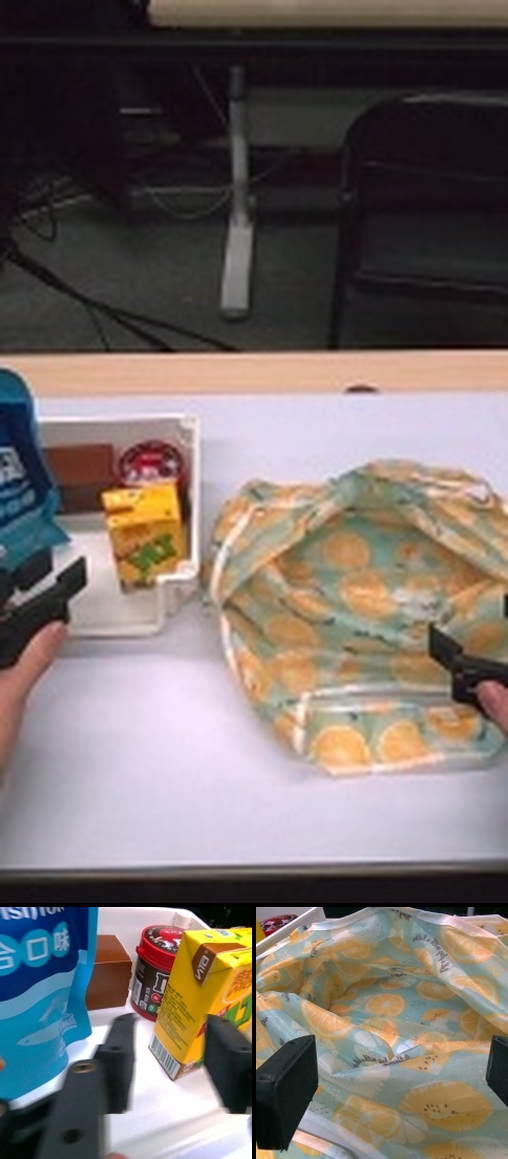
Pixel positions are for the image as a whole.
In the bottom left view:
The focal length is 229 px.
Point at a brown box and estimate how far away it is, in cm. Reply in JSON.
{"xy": [108, 969], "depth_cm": 19.9}
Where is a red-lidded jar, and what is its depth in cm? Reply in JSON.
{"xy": [159, 969], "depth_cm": 19.4}
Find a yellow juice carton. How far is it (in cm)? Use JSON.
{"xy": [216, 986], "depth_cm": 12.7}
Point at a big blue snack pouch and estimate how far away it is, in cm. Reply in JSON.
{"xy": [0, 986], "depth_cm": 9.9}
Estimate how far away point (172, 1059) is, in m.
0.180
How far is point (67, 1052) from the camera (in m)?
0.187
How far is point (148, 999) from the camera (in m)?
0.217
